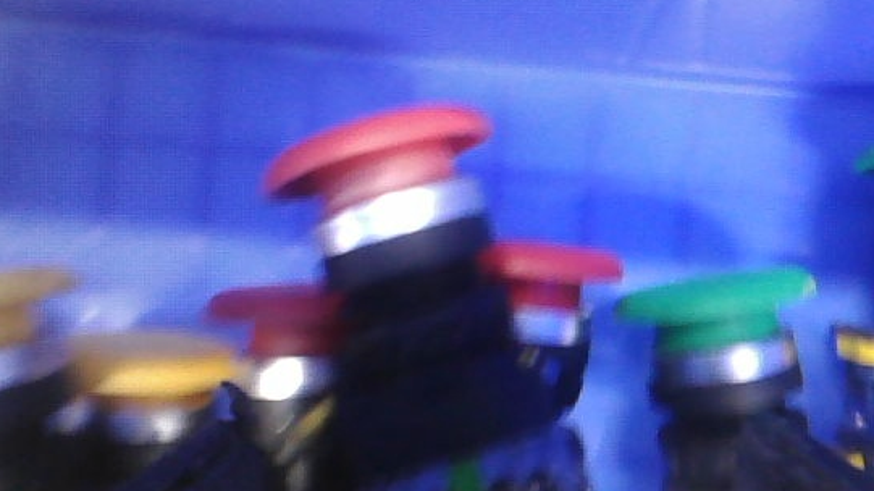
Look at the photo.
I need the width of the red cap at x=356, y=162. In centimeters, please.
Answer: 1.1 cm
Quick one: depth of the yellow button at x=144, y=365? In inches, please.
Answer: 5.5 in
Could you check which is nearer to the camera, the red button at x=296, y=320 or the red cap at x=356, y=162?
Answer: The red cap
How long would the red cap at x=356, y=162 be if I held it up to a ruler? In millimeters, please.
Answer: 37 mm
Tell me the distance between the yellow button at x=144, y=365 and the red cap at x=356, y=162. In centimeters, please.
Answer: 5.8 cm
